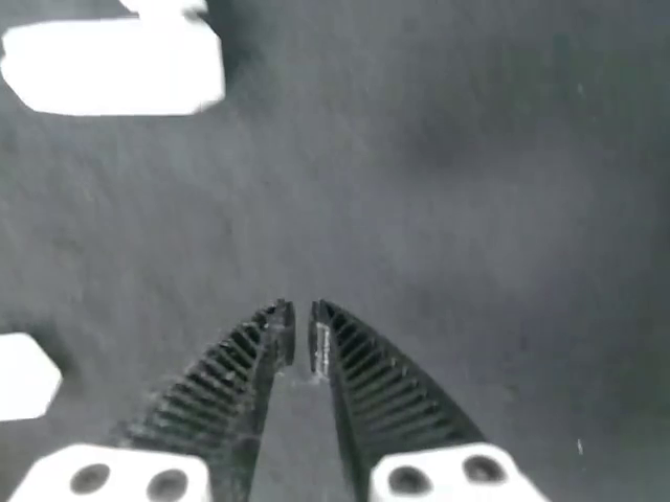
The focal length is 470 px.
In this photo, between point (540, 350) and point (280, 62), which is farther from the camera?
point (540, 350)

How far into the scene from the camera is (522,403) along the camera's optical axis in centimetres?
20.2

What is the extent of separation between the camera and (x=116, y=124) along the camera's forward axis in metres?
0.154

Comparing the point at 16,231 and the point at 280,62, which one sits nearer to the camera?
the point at 280,62

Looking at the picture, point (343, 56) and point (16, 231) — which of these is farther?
point (16, 231)

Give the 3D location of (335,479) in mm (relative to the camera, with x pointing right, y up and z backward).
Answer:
(3, -116, -235)

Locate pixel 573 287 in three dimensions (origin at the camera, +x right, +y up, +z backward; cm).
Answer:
(8.9, -1.6, -17.3)

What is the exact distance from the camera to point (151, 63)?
12.3cm

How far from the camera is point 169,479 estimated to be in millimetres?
75

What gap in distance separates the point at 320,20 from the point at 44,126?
0.096 m

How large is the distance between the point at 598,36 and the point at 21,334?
0.761 feet

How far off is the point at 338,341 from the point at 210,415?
0.115ft

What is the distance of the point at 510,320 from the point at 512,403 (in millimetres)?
44

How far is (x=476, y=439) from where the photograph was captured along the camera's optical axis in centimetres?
8.3

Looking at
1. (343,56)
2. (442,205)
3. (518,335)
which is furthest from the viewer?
(518,335)

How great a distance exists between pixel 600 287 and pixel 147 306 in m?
0.171

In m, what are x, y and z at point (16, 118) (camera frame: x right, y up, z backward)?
(-0.102, 0.041, -0.155)

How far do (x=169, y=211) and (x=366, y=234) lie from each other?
2.78 inches

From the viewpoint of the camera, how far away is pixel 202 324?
0.192 meters

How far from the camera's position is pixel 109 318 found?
19.3 centimetres

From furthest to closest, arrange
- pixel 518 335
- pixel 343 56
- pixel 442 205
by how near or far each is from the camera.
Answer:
pixel 518 335 → pixel 442 205 → pixel 343 56

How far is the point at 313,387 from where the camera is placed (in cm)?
20.5

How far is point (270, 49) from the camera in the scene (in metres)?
0.141
